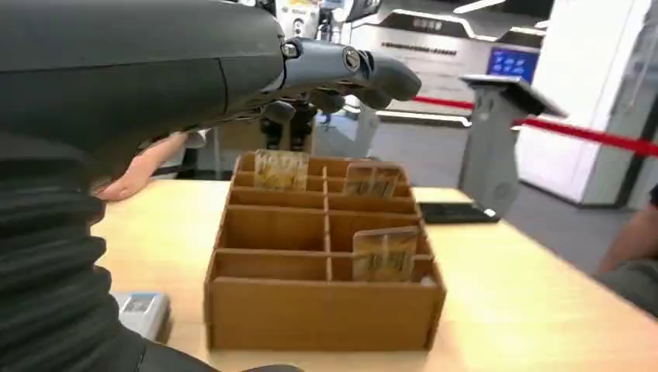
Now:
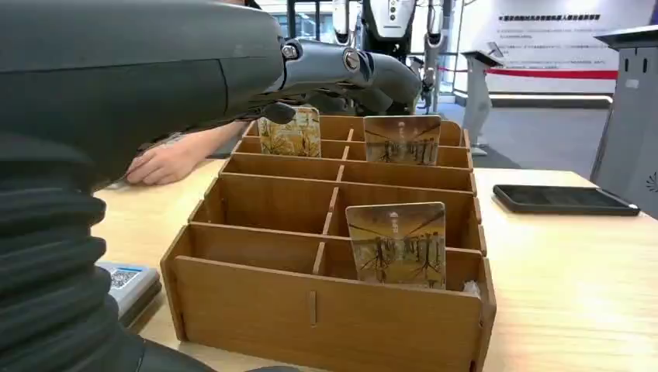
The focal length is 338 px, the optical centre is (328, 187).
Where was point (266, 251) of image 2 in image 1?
[283, 268]
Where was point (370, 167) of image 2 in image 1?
[348, 200]
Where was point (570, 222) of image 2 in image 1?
[461, 229]
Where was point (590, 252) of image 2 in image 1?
[476, 250]
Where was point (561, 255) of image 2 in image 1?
[459, 254]
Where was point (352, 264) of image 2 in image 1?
[350, 273]
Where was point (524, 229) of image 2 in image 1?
[433, 236]
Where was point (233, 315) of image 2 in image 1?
[261, 320]
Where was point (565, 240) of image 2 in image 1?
[460, 243]
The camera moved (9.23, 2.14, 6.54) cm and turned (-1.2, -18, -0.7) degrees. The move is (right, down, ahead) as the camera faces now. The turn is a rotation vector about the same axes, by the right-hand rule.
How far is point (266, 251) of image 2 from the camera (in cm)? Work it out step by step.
Same point in image 1: (283, 268)
Lens distortion: small
Without the rotation = (283, 268) rotated by (1.2, 18, 0.7) degrees = (389, 261)
Parallax in x = 389 − 266 = 123 px
Pixels from centre = 389 − 328 = 61 px
Depth = (focal length × move right − pixels from centre × move ahead) ÷ parallax = (338 × 9.23 − 61 × 6.54) ÷ 123 = (3119.74 − 398.94) ÷ 123 = 2720.8 ÷ 123 = 22.1 cm
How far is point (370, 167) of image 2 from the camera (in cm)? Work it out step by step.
Same point in image 1: (348, 200)
Lens distortion: small
Without the rotation = (348, 200) rotated by (1.2, 18, 0.7) degrees = (460, 194)
Parallax in x = 460 − 370 = 90 px
Pixels from centre = 460 − 328 = 132 px
Depth = (focal length × move right − pixels from centre × move ahead) ÷ parallax = (338 × 9.23 − 132 × 6.54) ÷ 90 = (3119.74 − 863.28) ÷ 90 = 2256.46 ÷ 90 = 25.1 cm
